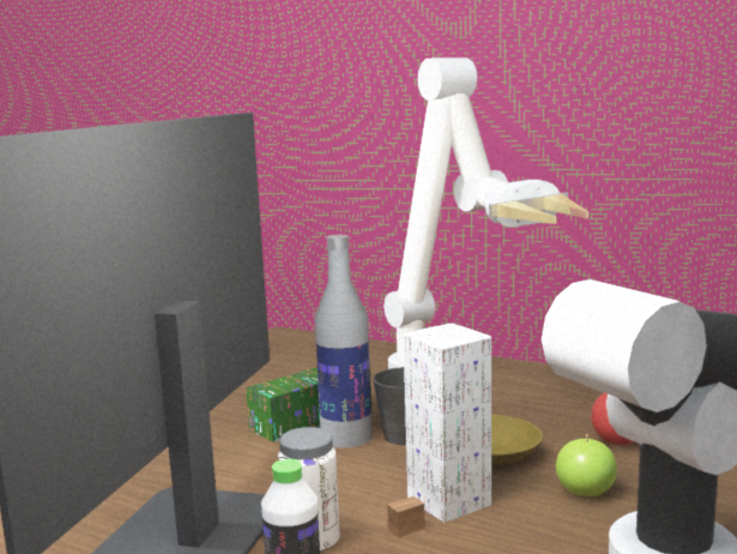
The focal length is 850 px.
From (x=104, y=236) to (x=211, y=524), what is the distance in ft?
1.218

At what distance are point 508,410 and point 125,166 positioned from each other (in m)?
0.748

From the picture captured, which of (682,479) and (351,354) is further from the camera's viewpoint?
(351,354)

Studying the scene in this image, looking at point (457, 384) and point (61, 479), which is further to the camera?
point (457, 384)

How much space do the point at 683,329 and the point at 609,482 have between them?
34.4cm

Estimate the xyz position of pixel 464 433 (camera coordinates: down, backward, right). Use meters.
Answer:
(0.183, -0.990, 0.112)

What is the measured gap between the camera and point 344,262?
3.896ft

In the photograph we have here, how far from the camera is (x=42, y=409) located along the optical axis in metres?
0.717

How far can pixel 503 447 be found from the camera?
118.9 cm

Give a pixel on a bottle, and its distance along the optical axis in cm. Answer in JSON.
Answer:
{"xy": [343, 354], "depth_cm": 118.9}

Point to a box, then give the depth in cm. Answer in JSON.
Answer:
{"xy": [448, 419], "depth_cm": 97.3}

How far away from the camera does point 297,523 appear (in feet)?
2.792

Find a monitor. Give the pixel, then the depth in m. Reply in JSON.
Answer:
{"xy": [115, 335], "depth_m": 0.824}

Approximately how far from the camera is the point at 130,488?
111.7 cm

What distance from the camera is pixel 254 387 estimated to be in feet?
4.195

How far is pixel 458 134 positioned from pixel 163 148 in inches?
21.94

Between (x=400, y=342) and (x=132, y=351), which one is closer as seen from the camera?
(x=132, y=351)

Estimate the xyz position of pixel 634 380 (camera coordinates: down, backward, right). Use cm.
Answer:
(8.9, -72.6, 22.8)

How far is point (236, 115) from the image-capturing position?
1089 millimetres

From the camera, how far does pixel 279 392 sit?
4.114ft

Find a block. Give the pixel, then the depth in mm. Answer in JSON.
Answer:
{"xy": [406, 516], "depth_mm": 968}
